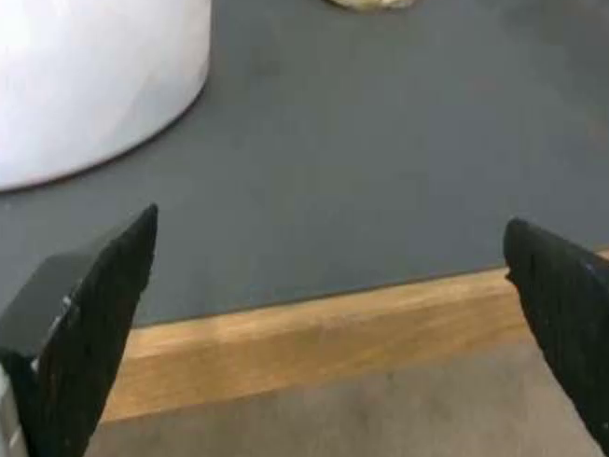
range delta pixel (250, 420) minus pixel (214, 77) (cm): 76
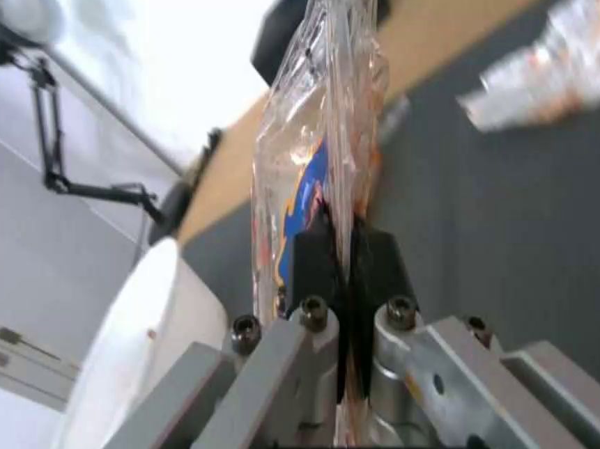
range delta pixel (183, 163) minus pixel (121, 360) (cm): 55
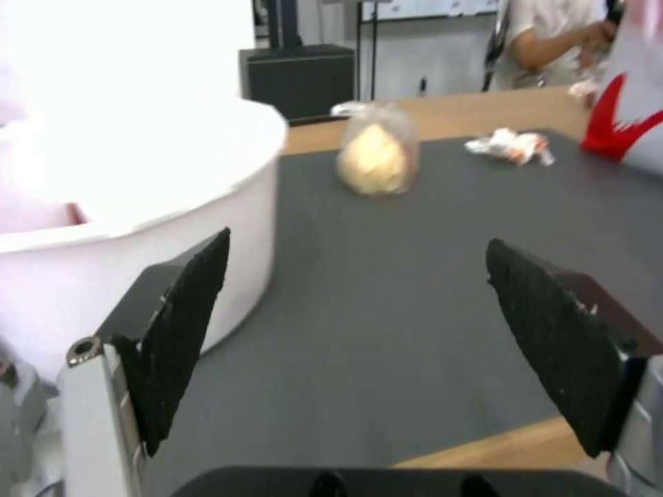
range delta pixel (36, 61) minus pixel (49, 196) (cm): 36
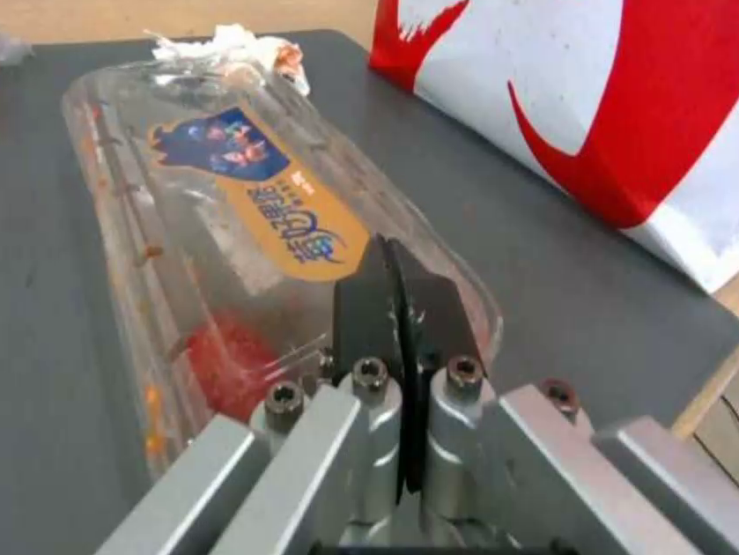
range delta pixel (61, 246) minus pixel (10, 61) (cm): -9
